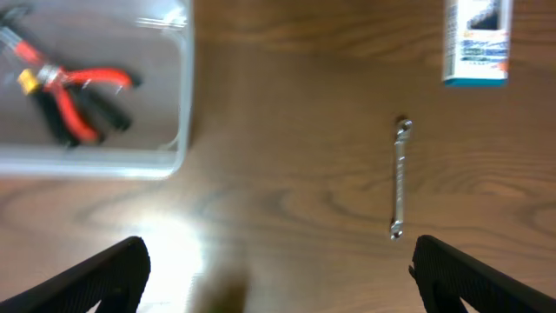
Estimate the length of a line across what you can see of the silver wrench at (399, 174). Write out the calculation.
Physical size ≈ 16.8 cm
Endpoints: (394, 240), (404, 119)
Apparent size = √((404 − 394)² + (240 − 119)²) = 121 px
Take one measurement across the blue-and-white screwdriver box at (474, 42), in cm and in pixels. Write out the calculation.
Physical size ≈ 8.2 cm
Endpoints: (445, 41), (509, 44)
Apparent size = √((509 − 445)² + (44 − 41)²) = 64 px
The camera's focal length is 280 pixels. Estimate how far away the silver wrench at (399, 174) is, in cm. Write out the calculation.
Depth = focal length × physical size ÷ apparent size = 280 × 16.8 ÷ 121 = 38.9 cm
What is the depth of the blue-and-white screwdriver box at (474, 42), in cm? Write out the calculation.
Depth = focal length × physical size ÷ apparent size = 280 × 8.2 ÷ 64 = 35.9 cm
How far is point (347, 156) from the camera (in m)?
0.381
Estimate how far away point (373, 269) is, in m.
0.397
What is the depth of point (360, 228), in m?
0.390
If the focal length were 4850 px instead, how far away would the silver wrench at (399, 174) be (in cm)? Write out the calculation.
Depth = focal length × physical size ÷ apparent size = 4850 × 16.8 ÷ 121 = 673.4 cm
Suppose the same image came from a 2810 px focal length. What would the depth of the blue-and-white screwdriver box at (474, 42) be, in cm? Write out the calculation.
Depth = focal length × physical size ÷ apparent size = 2810 × 8.2 ÷ 64 = 360.0 cm
